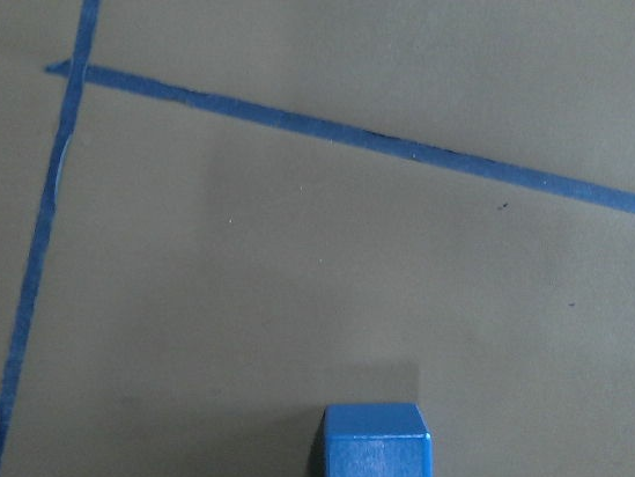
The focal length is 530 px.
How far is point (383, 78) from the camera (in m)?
0.285
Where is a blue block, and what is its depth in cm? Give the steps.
Location: (377, 442)
Edge pixels: (326, 472), (430, 469)
Span in the image = sqrt((430 - 326)**2 + (472 - 469)**2) = 104 px
True span ~ 4.8 cm
Distance = focal length * true span / span in the image = 530 * 4.8 / 104 = 24.5 cm
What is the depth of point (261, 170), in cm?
29.1
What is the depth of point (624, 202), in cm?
28.3
